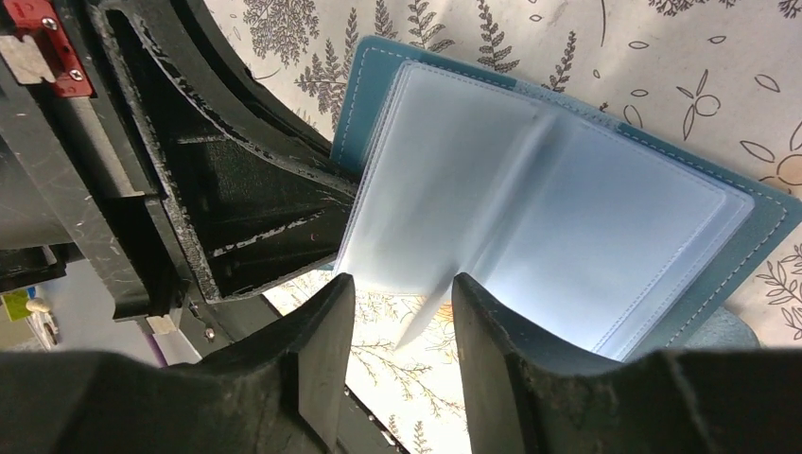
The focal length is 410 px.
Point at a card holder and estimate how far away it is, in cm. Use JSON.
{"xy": [511, 196], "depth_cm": 16.0}
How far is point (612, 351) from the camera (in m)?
0.159
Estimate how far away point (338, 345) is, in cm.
12.2
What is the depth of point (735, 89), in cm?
12.5
